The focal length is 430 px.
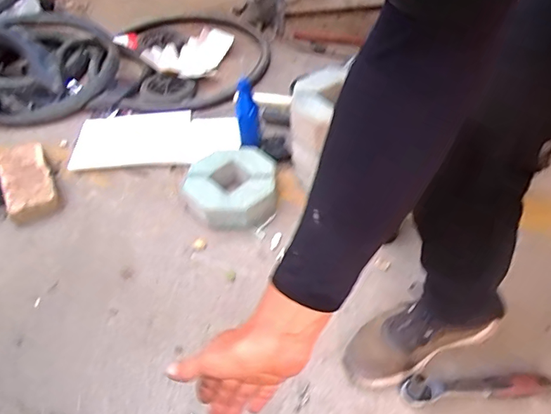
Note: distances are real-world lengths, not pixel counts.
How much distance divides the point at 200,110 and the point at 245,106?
0.649ft

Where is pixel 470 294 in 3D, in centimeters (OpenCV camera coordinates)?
(28.3, 12.7, 63.4)

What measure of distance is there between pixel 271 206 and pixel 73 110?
660mm

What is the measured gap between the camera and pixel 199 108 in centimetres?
120.9

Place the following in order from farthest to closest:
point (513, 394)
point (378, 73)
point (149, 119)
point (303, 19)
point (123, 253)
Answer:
point (303, 19) → point (149, 119) → point (123, 253) → point (513, 394) → point (378, 73)

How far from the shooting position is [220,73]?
4.379 feet

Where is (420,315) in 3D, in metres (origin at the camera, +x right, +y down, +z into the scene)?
(0.226, 0.169, 0.680)

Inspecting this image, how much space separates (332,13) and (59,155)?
1.064 meters

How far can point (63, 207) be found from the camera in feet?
3.144

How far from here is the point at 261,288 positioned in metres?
0.830

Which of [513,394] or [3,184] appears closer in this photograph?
[513,394]

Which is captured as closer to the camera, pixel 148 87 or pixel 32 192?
pixel 32 192

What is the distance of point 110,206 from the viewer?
0.978 metres

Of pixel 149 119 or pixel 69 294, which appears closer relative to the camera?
pixel 69 294

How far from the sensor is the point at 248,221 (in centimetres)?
90.9

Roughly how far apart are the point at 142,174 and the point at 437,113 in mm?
862

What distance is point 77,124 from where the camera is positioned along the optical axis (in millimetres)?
1134

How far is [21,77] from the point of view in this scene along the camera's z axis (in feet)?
3.921

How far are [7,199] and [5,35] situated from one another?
608 millimetres

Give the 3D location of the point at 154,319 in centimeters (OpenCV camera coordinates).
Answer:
(-22.4, 20.7, 79.7)

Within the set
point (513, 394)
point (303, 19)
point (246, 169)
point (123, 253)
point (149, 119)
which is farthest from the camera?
point (303, 19)

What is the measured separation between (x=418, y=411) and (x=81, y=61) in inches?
50.12

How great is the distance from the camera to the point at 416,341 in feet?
2.213
